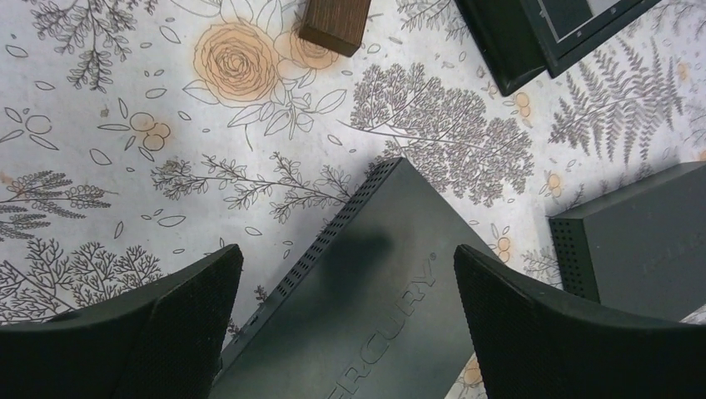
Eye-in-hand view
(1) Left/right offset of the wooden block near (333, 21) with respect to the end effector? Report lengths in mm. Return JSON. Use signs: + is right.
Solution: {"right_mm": -8}
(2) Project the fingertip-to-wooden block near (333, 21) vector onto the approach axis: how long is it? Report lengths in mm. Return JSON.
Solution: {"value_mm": 98}
